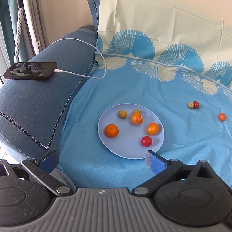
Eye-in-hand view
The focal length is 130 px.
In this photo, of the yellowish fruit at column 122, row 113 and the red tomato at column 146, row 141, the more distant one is the yellowish fruit.
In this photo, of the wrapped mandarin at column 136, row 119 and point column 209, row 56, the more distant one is point column 209, row 56.
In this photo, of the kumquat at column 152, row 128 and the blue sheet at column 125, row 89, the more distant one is the blue sheet.
